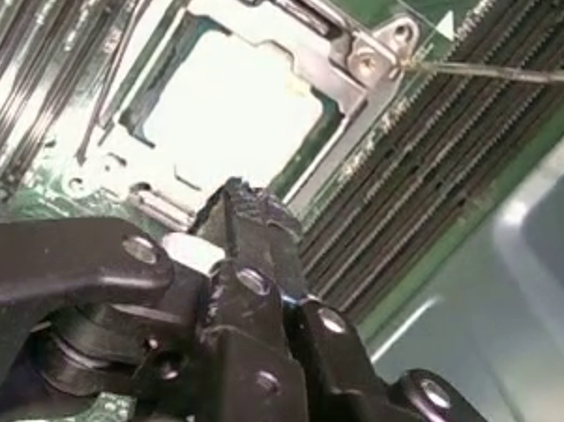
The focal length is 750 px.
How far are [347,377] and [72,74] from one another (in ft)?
0.475

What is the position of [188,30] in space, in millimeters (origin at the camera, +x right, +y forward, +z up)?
(-27, 216, 51)

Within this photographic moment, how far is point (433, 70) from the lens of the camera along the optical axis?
23.2cm

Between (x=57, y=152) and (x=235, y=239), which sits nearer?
(x=235, y=239)

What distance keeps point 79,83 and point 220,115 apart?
1.69 inches

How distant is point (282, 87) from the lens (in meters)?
0.222

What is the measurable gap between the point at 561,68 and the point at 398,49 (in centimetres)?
4.9

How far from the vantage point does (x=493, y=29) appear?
22.8 cm

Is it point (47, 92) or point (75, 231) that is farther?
point (47, 92)

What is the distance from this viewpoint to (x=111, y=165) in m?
0.228

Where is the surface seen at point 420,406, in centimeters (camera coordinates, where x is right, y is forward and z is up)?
(2.1, 11.6, -3.0)

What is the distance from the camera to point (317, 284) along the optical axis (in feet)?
0.847

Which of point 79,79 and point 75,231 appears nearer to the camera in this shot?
point 75,231

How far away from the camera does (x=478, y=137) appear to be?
0.793 ft

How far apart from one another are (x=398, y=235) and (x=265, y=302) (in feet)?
0.461

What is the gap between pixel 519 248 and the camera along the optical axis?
0.785ft

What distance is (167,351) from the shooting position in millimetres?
110

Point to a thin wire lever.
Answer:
(514,72)
